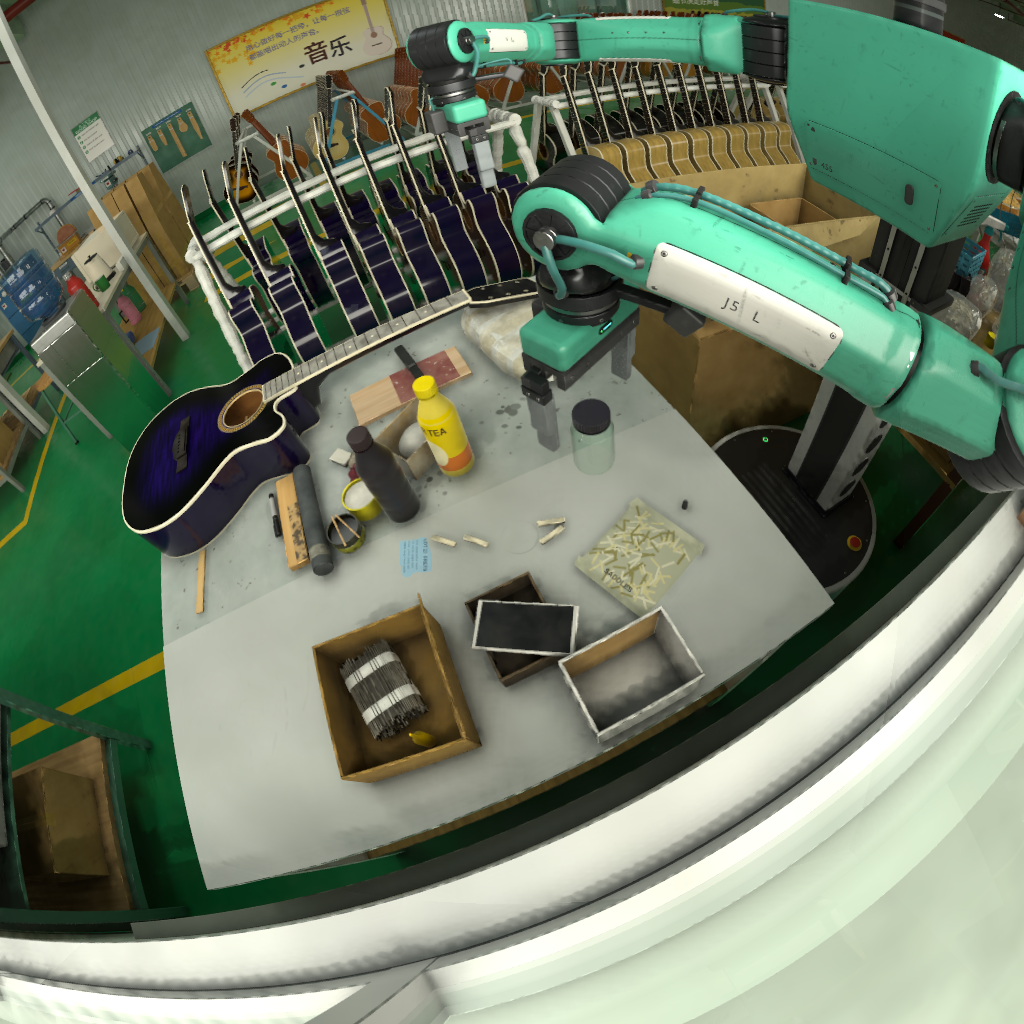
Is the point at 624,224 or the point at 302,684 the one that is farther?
the point at 302,684

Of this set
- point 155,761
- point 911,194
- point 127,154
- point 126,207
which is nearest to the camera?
point 911,194

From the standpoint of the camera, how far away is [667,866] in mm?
322

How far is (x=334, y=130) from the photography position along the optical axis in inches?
161.29

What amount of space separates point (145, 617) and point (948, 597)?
253.9cm

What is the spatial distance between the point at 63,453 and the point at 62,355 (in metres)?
1.486

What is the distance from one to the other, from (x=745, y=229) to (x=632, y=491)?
540mm

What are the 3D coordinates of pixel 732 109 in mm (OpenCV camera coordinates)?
(1464, -2672, 2324)

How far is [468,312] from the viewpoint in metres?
1.004

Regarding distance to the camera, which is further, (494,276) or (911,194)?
(494,276)

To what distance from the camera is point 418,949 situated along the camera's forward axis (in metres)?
0.308

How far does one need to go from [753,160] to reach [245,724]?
10.533 feet

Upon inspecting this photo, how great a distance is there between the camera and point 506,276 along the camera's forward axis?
1.944 meters

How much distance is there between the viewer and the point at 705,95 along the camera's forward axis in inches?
74.59

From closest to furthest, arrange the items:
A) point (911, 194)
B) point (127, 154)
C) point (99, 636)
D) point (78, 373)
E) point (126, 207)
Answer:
point (911, 194) → point (99, 636) → point (78, 373) → point (126, 207) → point (127, 154)

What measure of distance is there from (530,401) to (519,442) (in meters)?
0.443

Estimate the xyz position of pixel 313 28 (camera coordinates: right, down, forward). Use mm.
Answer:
(-2466, -6007, 3752)

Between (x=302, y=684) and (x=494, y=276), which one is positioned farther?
(x=494, y=276)

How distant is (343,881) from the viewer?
1.144 metres

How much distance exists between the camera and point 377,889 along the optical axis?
0.629 m

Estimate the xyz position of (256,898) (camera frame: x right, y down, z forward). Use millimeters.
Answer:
(-824, 1247, 1120)

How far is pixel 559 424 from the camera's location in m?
0.871

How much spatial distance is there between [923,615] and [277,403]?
106.8cm
